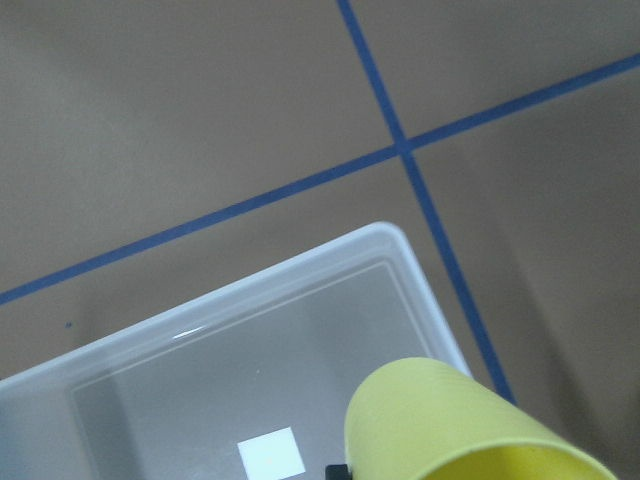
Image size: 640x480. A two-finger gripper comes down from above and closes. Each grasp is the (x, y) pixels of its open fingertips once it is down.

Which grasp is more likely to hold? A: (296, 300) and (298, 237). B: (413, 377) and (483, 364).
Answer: A

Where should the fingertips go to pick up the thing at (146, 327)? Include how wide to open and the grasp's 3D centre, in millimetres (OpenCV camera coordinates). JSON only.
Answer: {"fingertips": [[285, 304], [288, 244]], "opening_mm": 38, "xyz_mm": [-21, 20, 292]}

